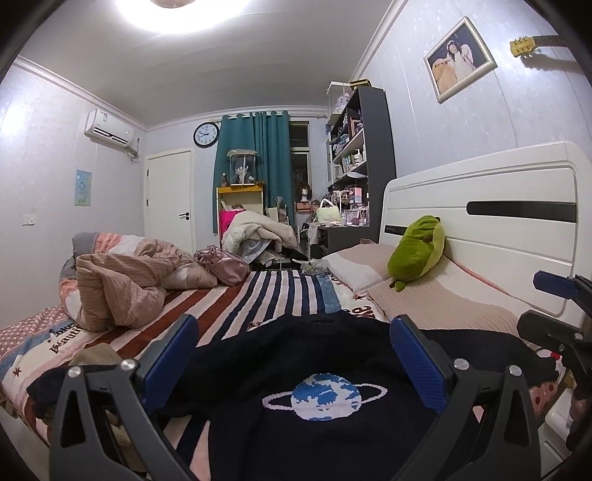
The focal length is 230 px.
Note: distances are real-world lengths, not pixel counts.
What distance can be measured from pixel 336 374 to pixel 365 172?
1744 mm

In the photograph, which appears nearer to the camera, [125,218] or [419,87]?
[419,87]

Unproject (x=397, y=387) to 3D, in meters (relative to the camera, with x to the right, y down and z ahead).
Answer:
(0.219, 0.293, 0.383)

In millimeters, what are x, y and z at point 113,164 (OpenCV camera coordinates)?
(-2522, -1190, 2235)

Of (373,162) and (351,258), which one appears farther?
(373,162)

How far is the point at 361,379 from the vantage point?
1.425 ft

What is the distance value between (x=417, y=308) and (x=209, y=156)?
3.355m

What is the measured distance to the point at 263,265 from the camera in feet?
6.849

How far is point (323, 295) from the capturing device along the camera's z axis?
105.3 cm

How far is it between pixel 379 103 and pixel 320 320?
1.887 m

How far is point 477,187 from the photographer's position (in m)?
0.681

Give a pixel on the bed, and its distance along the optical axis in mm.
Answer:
(259, 296), 1062 mm

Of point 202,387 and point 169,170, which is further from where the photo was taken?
point 169,170

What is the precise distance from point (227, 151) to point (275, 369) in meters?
3.192

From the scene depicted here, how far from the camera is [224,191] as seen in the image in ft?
9.557

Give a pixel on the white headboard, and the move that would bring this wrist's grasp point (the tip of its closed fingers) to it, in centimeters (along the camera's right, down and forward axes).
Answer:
[481,207], offset (74.1, -20.1, 53.4)

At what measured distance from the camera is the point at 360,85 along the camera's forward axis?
61.84 inches

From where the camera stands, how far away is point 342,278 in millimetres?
1192

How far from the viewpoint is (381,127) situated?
5.206 feet
